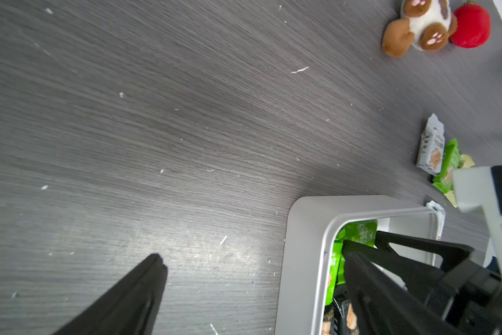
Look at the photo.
For someone standing behind the camera and looking the same way, is the plush toy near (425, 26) to their left or right? right
To get the plush toy farther from the gripper, should someone slide it right or left in the camera image? right
To push the green cookie packet near (443, 181) off the nearer of the photo's left and right edges, which side of it do I poke, right or left? left
